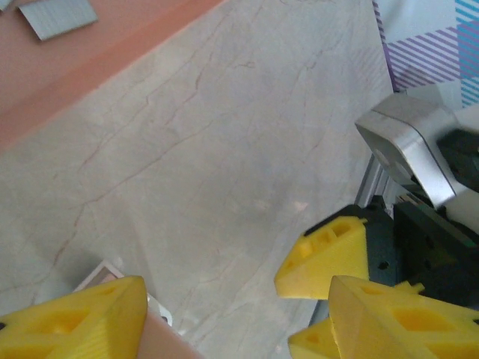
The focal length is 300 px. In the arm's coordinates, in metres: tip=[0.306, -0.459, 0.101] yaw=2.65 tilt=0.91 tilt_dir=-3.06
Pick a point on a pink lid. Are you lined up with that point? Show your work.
Pink lid: at (153, 340)
Spot straight below the gripper: (121, 250)
Gap right in the image ≈ -0.022 m, ignoring height (the point only appears right of the landing spot because of the viewpoint)
Gap up in the image ≈ -0.013 m
Image right, in the arm's axes = (cos(yaw), sin(yaw)) = (cos(2.65), sin(2.65)) = (-0.882, 0.472)
Image up, in the arm's axes = (-sin(yaw), cos(yaw)) = (-0.472, -0.882)
Move = gap right × image right + gap up × image up = -0.022 × (-0.882, 0.472) + (-0.013) × (-0.472, -0.882) = (0.026, 0.001) m
Target = tip + move = (0.306, -0.459) + (0.026, 0.001) = (0.332, -0.458) m
Distance to move = √(0.026² + 0.001²) = 0.026 m
Lined up (within 0.02 m)? 0.026 ≥ 0.02, so no
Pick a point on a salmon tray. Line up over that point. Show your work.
Salmon tray: at (82, 71)
Spot straight below the gripper: (121, 250)
Gap right in the image ≈ -0.019 m
Gap up in the image ≈ 0.084 m
Image right, in the arm's axes = (cos(yaw), sin(yaw)) = (cos(2.65), sin(2.65)) = (-0.882, 0.472)
Image up, in the arm's axes = (-sin(yaw), cos(yaw)) = (-0.472, -0.882)
Move = gap right × image right + gap up × image up = -0.019 × (-0.882, 0.472) + 0.084 × (-0.472, -0.882) = (-0.023, -0.083) m
Target = tip + move = (0.306, -0.459) + (-0.023, -0.083) = (0.283, -0.542) m
Distance to move = √((-0.023)² + (-0.083)²) = 0.086 m
Lined up already (within 0.02 m)? 0.086 ≥ 0.02, so no
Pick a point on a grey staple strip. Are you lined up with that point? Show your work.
Grey staple strip: at (56, 16)
Spot straight below the gripper: (121, 250)
Gap right in the image ≈ -0.031 m
Gap up in the image ≈ 0.100 m
Image right, in the arm's axes = (cos(yaw), sin(yaw)) = (cos(2.65), sin(2.65)) = (-0.882, 0.472)
Image up, in the arm's axes = (-sin(yaw), cos(yaw)) = (-0.472, -0.882)
Move = gap right × image right + gap up × image up = -0.031 × (-0.882, 0.472) + 0.100 × (-0.472, -0.882) = (-0.020, -0.103) m
Target = tip + move = (0.306, -0.459) + (-0.020, -0.103) = (0.286, -0.562) m
Distance to move = √((-0.020)² + (-0.103)²) = 0.105 m
Lined up (within 0.02 m)? 0.105 ≥ 0.02, so no
